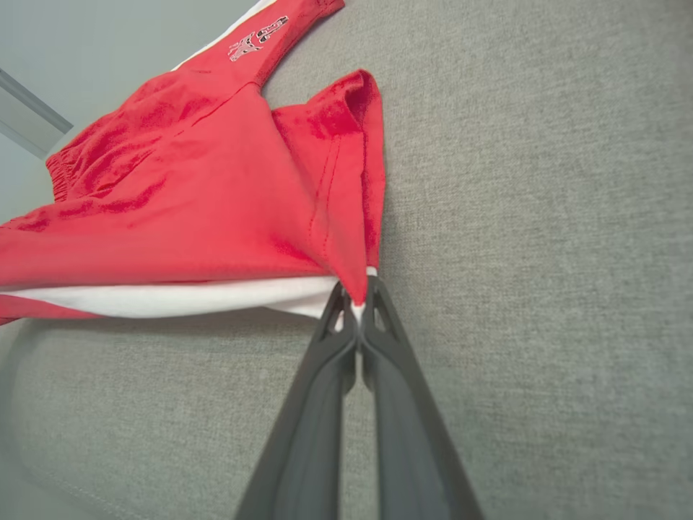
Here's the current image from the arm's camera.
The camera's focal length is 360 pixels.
<question>What's the distance to the point at (x=14, y=436) from the camera position (millimeters)?</question>
<answer>Approx. 228 millimetres.</answer>
<question>what's the real distance the point at (x=543, y=92) to the point at (x=589, y=418)
Answer in millimeters.</question>
<answer>Approx. 123 millimetres.</answer>
<question>Judging by depth only, is the point at (x=203, y=366) nearer to the viewer than the point at (x=312, y=227)?</question>
<answer>No.</answer>
<question>what depth is the point at (x=543, y=92) at
Answer in millimeters.</question>
<answer>Approx. 144 millimetres.</answer>
<question>Estimate the extra distance from the camera to the point at (x=570, y=132) compared with the point at (x=589, y=418). Answer in millimeters.</question>
<answer>Approx. 35 millimetres.</answer>
<question>What's the distance between the point at (x=14, y=436) and the point at (x=203, y=366) (millimeters)?</question>
<answer>Approx. 182 millimetres.</answer>
<question>From where this photo was taken, how far away is the point at (x=525, y=114) (millimeters)?</question>
<answer>Approx. 143 millimetres.</answer>
